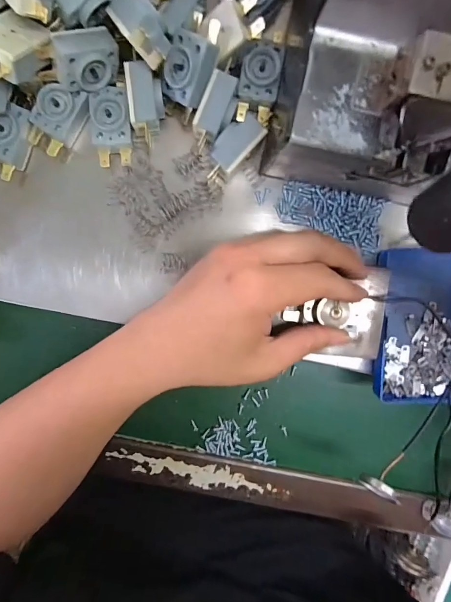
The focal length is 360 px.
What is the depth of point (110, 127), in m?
0.228
